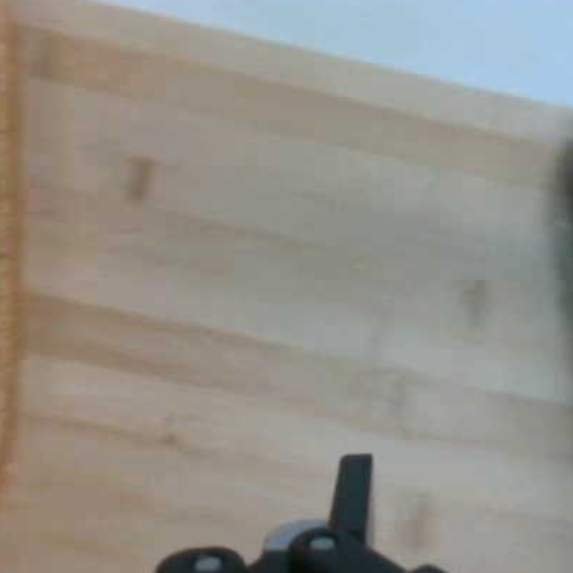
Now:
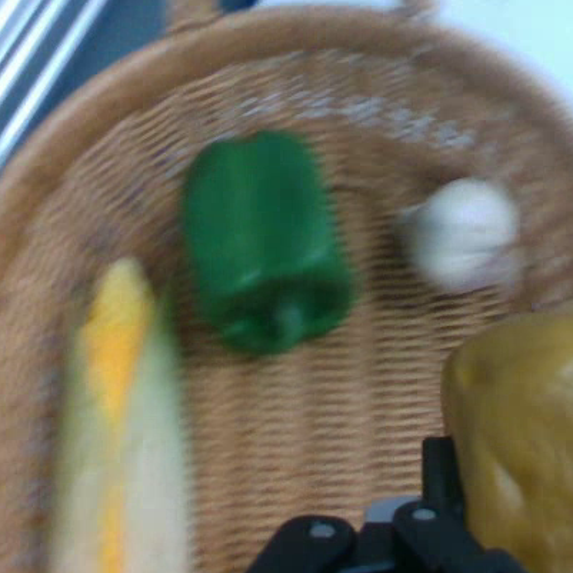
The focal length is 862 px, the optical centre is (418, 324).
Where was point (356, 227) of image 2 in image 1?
out of view
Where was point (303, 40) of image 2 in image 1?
out of view
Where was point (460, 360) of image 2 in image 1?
out of view
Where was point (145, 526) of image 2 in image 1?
out of view
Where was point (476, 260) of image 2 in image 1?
out of view
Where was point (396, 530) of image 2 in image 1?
on the gripper
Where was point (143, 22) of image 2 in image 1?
out of view
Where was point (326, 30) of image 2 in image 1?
out of view
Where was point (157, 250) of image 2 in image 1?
out of view
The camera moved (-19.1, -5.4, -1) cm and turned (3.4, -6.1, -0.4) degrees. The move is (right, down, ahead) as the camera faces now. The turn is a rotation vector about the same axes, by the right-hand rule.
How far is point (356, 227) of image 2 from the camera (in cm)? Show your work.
In image 1: out of view, so can't triangulate
Estimated depth ≈ 40.7 cm
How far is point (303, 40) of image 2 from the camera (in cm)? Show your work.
In image 1: out of view, so can't triangulate
Estimated depth ≈ 37.2 cm
